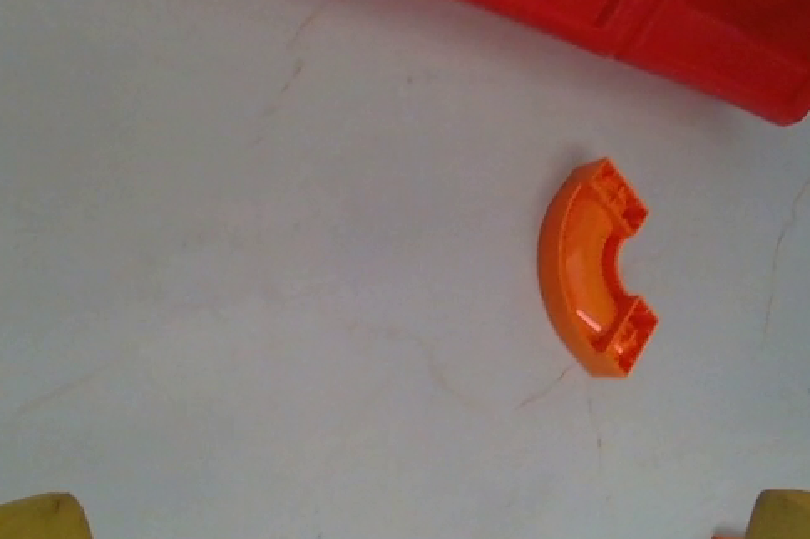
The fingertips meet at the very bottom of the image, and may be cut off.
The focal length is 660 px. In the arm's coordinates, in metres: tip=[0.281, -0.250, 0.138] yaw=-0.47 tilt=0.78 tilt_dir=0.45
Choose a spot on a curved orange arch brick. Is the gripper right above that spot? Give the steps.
Curved orange arch brick: pixel (598, 266)
Where the gripper would land: (208, 452)
Gap right in the image ~ 0.150 m
Gap up in the image ~ 0.065 m
Image right, in the arm's axes = (cos(yaw), sin(yaw)) = (cos(-0.47), sin(-0.47)) = (0.892, -0.453)
Image up, in the arm's axes = (-sin(yaw), cos(yaw)) = (0.453, 0.892)
Move = gap right * image right + gap up * image up = 0.150 * (0.892, -0.453) + 0.065 * (0.453, 0.892) = (0.163, -0.010) m
Target = tip + move = (0.281, -0.250) + (0.163, -0.010) = (0.444, -0.260) m
Length of the move = sqrt(0.163**2 + (-0.010)**2) = 0.163 m
Lined up (within 0.02 m)? 0.163 >= 0.02, so no
